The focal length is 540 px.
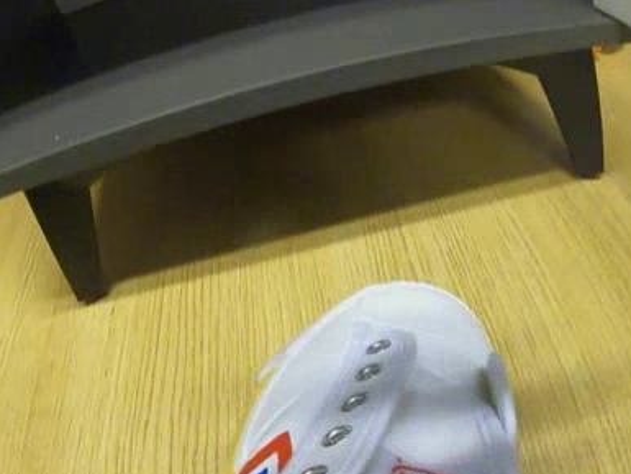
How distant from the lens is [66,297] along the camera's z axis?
0.290m

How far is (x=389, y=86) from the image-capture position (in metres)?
0.406

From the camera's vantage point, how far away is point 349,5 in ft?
0.822

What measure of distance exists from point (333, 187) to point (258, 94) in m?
0.132

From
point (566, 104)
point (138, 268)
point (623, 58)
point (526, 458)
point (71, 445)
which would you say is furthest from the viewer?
point (623, 58)

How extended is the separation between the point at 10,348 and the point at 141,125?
17.9 centimetres

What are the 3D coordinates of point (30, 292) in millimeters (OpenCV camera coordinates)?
(-176, 38, 298)

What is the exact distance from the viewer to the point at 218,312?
0.262 m

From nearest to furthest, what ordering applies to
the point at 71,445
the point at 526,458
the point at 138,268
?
the point at 526,458 → the point at 71,445 → the point at 138,268

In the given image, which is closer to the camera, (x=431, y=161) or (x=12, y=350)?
(x=12, y=350)

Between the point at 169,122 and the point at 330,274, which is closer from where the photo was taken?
the point at 169,122

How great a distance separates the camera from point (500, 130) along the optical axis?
0.340 metres

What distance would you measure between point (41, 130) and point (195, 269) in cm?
12.2

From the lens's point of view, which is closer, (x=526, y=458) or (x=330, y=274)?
(x=526, y=458)

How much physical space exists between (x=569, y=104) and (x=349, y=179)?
141 millimetres

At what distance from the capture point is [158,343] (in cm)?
25.3

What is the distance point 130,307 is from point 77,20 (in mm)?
265

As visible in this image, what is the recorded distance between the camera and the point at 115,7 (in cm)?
35.5

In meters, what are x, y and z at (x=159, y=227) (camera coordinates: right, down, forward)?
(-0.095, -0.008, 0.322)

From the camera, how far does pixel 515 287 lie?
244mm

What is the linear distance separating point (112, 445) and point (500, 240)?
0.726 ft

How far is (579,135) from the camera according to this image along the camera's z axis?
0.896 ft

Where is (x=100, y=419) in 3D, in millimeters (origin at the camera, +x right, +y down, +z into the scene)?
(-99, 98, 223)
